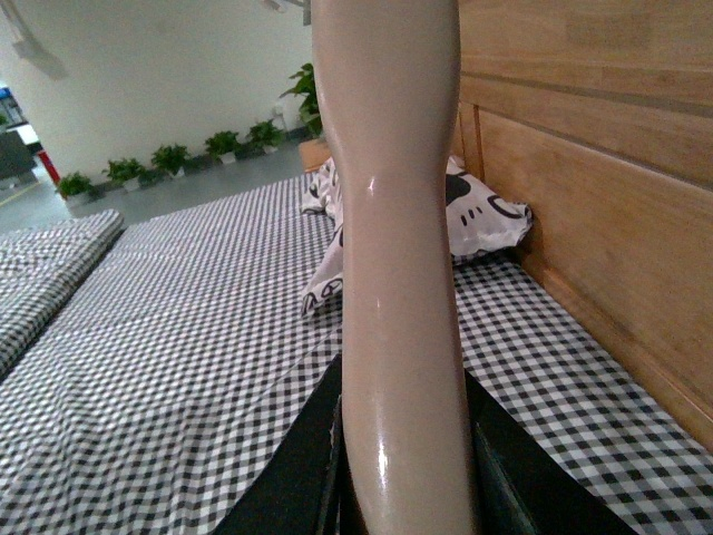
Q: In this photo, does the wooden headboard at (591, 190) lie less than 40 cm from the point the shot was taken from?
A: no
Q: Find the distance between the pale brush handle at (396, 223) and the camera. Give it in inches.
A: Estimated at 4 in.
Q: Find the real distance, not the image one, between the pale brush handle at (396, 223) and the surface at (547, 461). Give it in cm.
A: Best guess: 5 cm.
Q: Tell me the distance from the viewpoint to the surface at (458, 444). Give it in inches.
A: It's 3 in away.
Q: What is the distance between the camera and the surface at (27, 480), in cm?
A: That's 60 cm.
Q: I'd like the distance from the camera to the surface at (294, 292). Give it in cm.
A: Roughly 87 cm.
